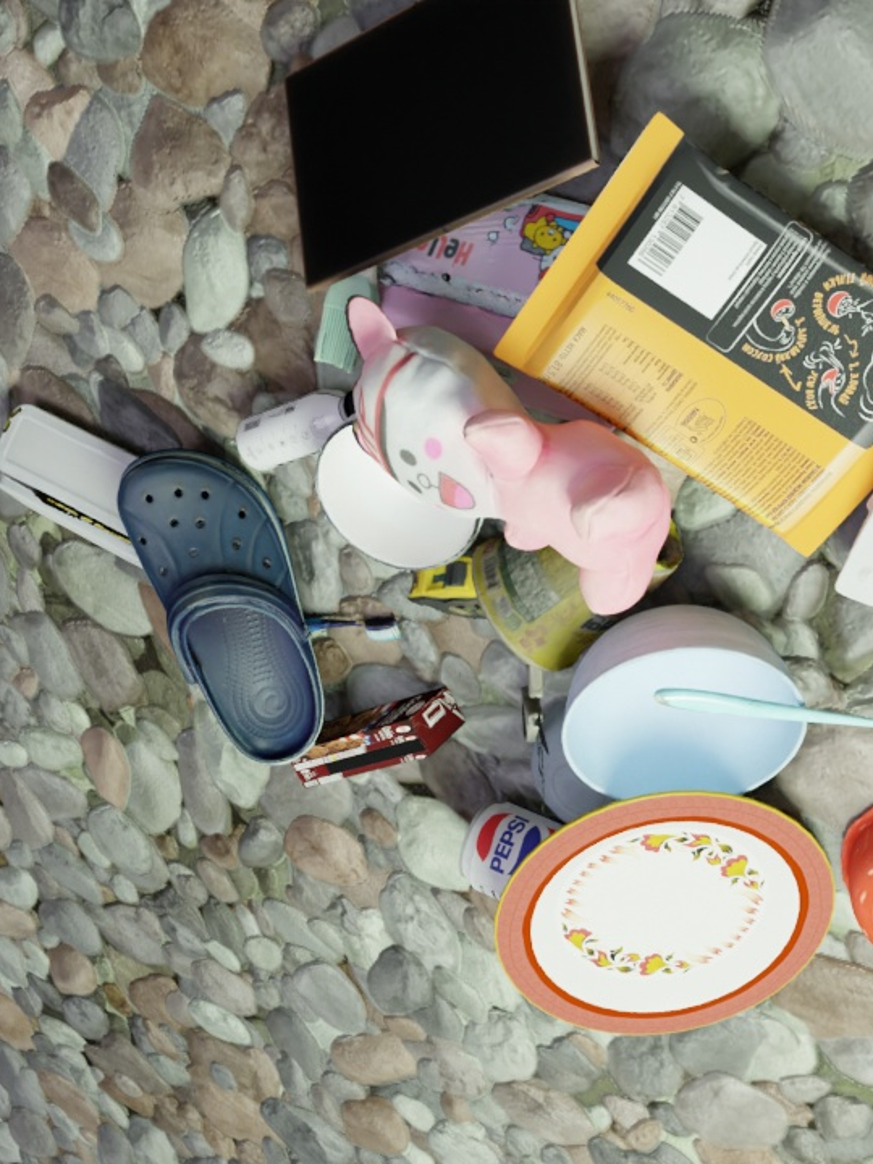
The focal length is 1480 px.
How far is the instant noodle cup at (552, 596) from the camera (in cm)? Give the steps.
Edge pixels: (470, 570), (683, 554)
True size: about 13.4 cm
Size in the image = sqrt((683 - 470)^2 + (570 - 554)^2) = 214 px
Depth = focal length * true size / size in the image = 1480 * 13.4 / 214 = 92.7 cm
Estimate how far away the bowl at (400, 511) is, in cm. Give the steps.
Edge pixels: (321, 450), (464, 553)
True size: about 11.6 cm
Size in the image = sqrt((464 - 321)^2 + (553 - 450)^2) = 176 px
Depth = focal length * true size / size in the image = 1480 * 11.6 / 176 = 97.5 cm
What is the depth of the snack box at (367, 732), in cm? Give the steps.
Edge pixels: (292, 765), (463, 713)
True size: about 13.6 cm
Size in the image = sqrt((463 - 292)^2 + (765 - 713)^2) = 179 px
Depth = focal length * true size / size in the image = 1480 * 13.6 / 179 = 112.4 cm
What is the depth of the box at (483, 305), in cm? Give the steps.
Edge pixels: (543, 195), (543, 420)
True size: about 13.8 cm
Size in the image = 420 - 195 = 225 px
Depth = focal length * true size / size in the image = 1480 * 13.8 / 225 = 90.8 cm
